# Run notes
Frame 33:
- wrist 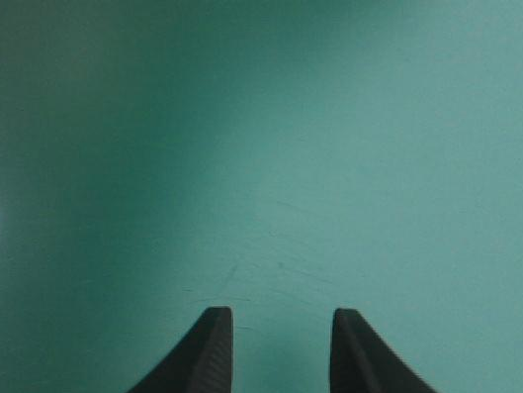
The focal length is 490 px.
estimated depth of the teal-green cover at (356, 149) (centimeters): 40
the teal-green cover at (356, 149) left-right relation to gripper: right
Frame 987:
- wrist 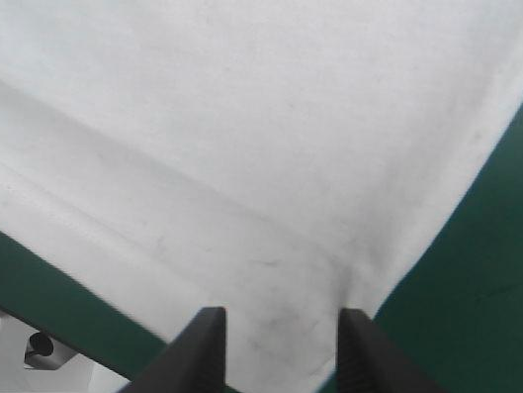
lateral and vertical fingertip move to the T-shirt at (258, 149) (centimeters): left by 1, up by 4
